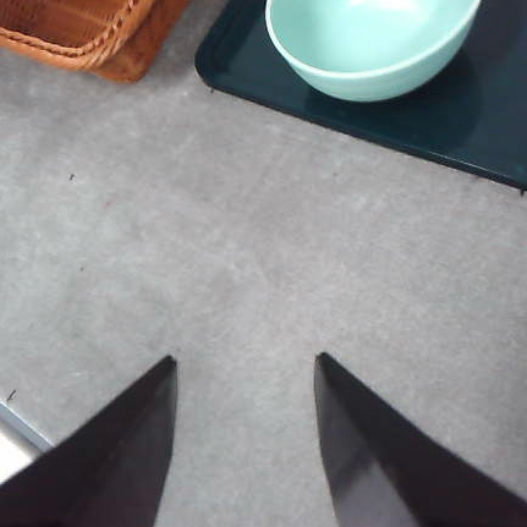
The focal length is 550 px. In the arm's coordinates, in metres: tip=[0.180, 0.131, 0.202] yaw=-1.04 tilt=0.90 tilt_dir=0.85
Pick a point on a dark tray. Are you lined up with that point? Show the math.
Dark tray: at (520, 113)
Going straight down, the gripper lands at: (376, 456)
Offset right in the image ≈ 0.098 m
Offset up in the image ≈ 0.178 m
Image right, in the arm's axes = (cos(yaw), sin(yaw)) = (cos(-1.04), sin(-1.04)) = (0.506, -0.862)
Image up, in the arm's axes = (-sin(yaw), cos(yaw)) = (0.862, 0.506)
Move = offset right * image right + offset up * image up = 0.098 * (0.506, -0.862) + 0.178 * (0.862, 0.506) = (0.203, 0.006) m
Target = tip + move = (0.180, 0.131) + (0.203, 0.006) = (0.383, 0.137) m
Distance to move = sqrt(0.203^2 + 0.006^2) = 0.203 m
Lined up (within 0.02 m)? 0.203 >= 0.02, so no
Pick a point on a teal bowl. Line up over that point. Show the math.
Teal bowl: at (368, 22)
Going straight down, the gripper lands at: (376, 456)
Offset right in the image ≈ 0.025 m
Offset up in the image ≈ 0.264 m
Image right, in the arm's axes = (cos(yaw), sin(yaw)) = (cos(-1.04), sin(-1.04)) = (0.506, -0.862)
Image up, in the arm's axes = (-sin(yaw), cos(yaw)) = (0.862, 0.506)
Move = offset right * image right + offset up * image up = 0.025 * (0.506, -0.862) + 0.264 * (0.862, 0.506) = (0.240, 0.112) m
Target = tip + move = (0.180, 0.131) + (0.240, 0.112) = (0.420, 0.243) m
Distance to move = sqrt(0.240^2 + 0.112^2) = 0.265 m
Lined up to begin with (within 0.02 m)? 0.265 >= 0.02, so no
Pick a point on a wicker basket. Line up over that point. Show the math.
Wicker basket: at (64, 12)
Going straight down, the gripper lands at: (376, 456)
Offset right in the image ≈ -0.220 m
Offset up in the image ≈ 0.355 m
Image right, in the arm's axes = (cos(yaw), sin(yaw)) = (cos(-1.04), sin(-1.04)) = (0.506, -0.862)
Image up, in the arm's axes = (-sin(yaw), cos(yaw)) = (0.862, 0.506)
Move = offset right * image right + offset up * image up = -0.220 * (0.506, -0.862) + 0.355 * (0.862, 0.506) = (0.195, 0.369) m
Target = tip + move = (0.180, 0.131) + (0.195, 0.369) = (0.375, 0.500) m
Distance to move = sqrt(0.195^2 + 0.369^2) = 0.417 m
Lined up to begin with (within 0.02 m)? 0.417 >= 0.02, so no
